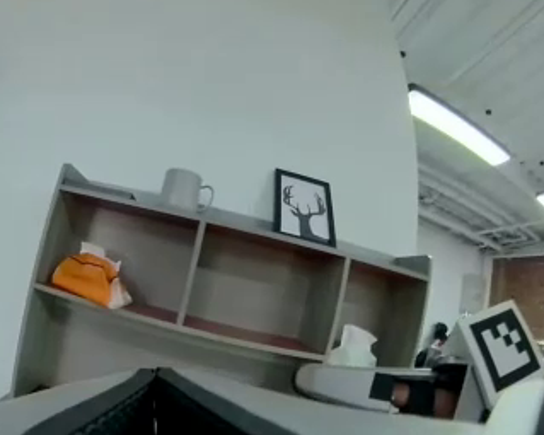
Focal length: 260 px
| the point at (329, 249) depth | 0.562 metres |
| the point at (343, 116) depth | 0.825 metres |
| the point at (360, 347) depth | 0.615 metres |
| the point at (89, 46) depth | 0.613 metres |
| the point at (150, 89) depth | 0.642 metres |
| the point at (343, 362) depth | 0.573 metres |
